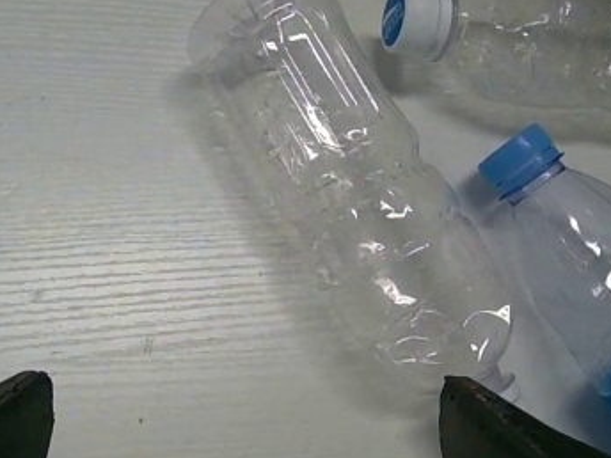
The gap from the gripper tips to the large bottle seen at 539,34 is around 26.0 centimeters.
